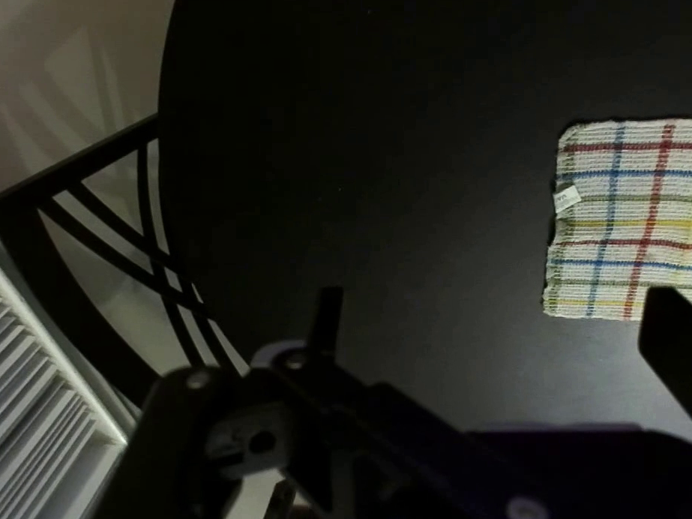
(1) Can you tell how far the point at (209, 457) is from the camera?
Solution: 9.5 centimeters.
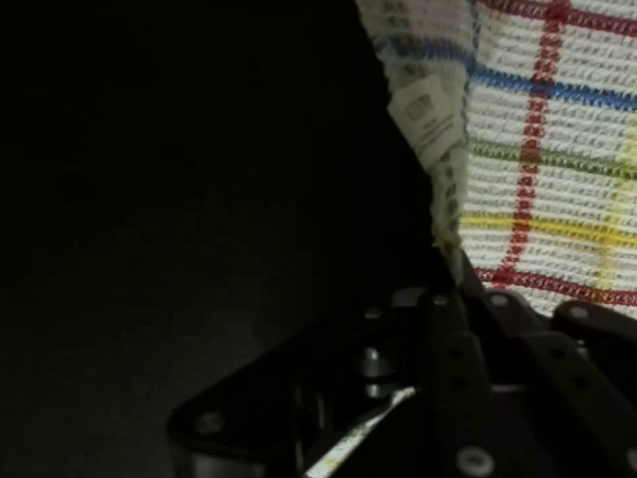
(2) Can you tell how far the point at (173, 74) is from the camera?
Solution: 21.1 centimeters.
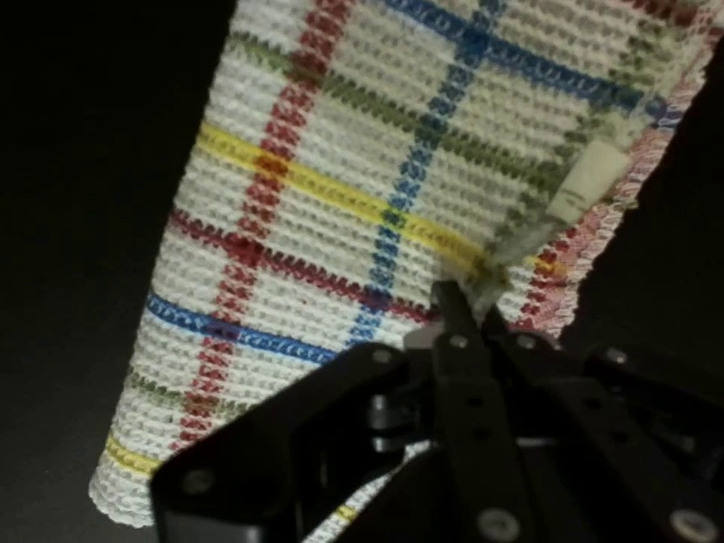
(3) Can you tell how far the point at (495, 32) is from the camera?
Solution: 16.3 centimeters.
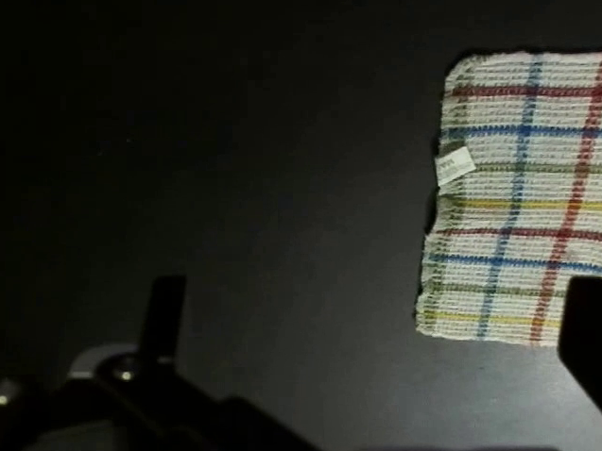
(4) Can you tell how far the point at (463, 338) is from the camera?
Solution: 60.0 centimeters.
